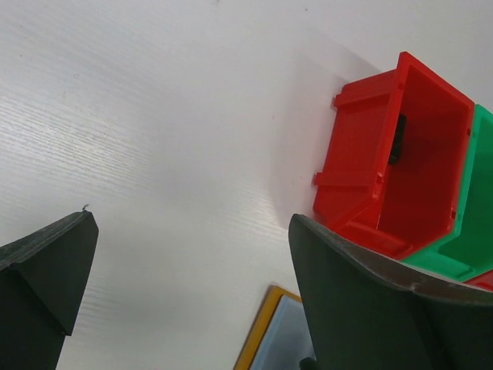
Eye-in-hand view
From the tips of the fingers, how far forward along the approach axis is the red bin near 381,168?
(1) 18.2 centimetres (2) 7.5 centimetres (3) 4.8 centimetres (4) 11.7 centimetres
4

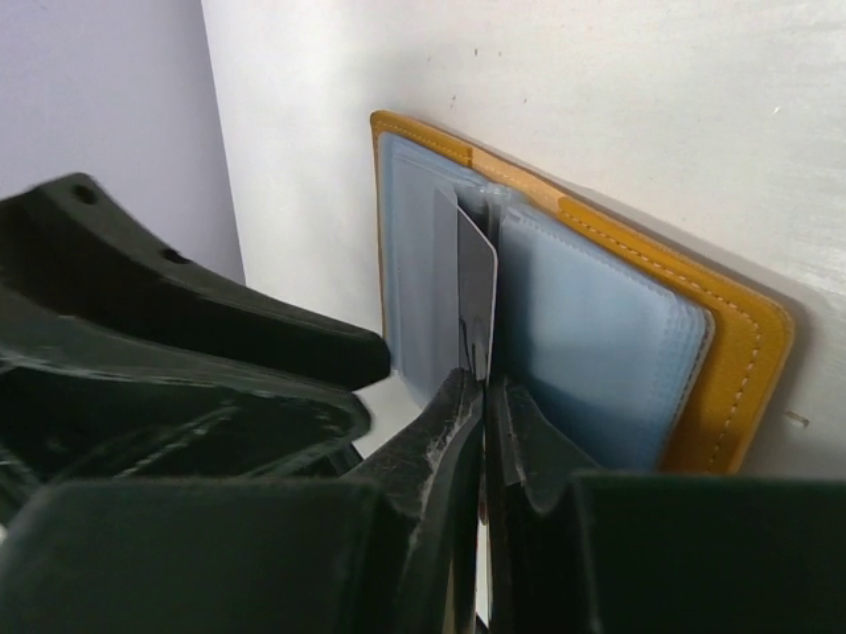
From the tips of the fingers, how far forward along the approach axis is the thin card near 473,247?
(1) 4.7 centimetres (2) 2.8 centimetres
2

